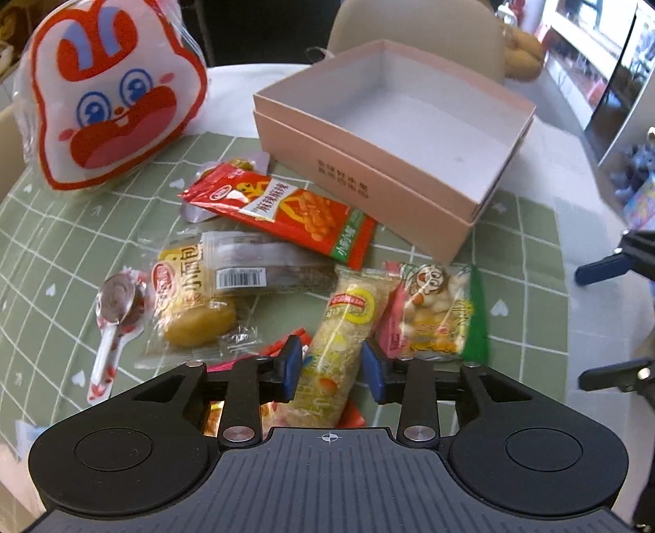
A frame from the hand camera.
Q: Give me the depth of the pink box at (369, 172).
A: 198 millimeters, roughly.
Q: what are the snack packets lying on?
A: a green checked tablecloth
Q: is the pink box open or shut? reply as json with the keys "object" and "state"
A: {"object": "pink box", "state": "open"}
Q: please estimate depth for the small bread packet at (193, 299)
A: That's 169 millimeters.
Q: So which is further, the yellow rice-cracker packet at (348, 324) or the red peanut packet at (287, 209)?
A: The red peanut packet.
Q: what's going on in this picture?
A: a black gripper is reaching over a table with a green checked cover, where there are assorted snack packets, a spoon, a box and a bag with a cartoon rabbit face.
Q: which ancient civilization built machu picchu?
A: the inca
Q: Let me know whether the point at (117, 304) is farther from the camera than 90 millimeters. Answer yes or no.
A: Yes
